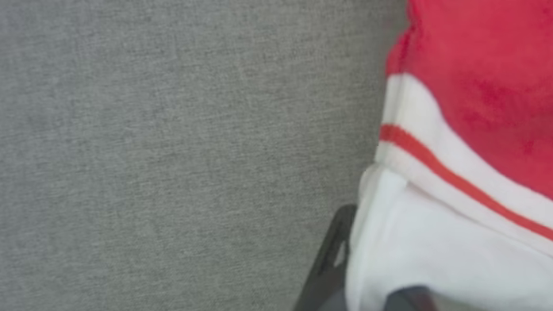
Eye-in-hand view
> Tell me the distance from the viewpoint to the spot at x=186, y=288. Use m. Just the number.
0.171
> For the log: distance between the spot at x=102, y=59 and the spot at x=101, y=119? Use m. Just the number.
0.024
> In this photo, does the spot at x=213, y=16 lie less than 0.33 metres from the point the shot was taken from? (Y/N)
Y
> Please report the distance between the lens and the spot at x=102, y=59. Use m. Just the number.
0.173
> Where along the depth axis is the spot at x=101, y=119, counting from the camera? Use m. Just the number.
0.173
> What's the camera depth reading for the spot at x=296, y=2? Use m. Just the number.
0.161
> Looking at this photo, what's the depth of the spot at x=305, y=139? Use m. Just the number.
0.161
